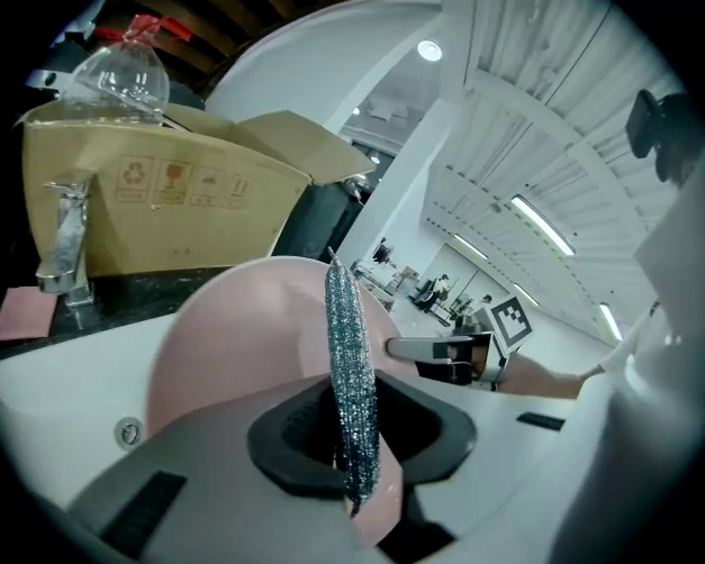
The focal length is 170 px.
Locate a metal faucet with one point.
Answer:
[64, 242]

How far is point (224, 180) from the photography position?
226 millimetres

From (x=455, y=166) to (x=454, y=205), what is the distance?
1.29 metres

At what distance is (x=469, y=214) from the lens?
3.25 metres

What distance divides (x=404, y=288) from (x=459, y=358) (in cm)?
533.7

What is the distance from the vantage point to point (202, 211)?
0.23 m

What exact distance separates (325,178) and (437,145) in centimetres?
140.2

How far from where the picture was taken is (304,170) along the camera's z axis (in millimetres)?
411

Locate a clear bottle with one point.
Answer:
(121, 74)

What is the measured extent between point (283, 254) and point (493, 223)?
13.033 feet

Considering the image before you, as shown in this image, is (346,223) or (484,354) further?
(346,223)

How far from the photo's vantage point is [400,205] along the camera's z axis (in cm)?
134.3

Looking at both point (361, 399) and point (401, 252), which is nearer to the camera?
point (361, 399)

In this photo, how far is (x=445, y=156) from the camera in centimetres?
213.7

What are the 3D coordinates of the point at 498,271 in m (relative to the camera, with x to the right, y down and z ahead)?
(4.440, -0.335, 4.196)

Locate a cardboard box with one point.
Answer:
(160,197)

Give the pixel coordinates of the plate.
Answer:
[234,338]

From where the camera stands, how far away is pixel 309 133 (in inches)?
19.78

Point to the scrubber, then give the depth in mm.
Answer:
(352, 376), 79 mm

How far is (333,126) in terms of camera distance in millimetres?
578

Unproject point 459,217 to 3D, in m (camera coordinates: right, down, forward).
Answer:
(2.692, -1.643, 3.711)

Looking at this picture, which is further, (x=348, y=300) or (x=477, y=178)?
(x=477, y=178)
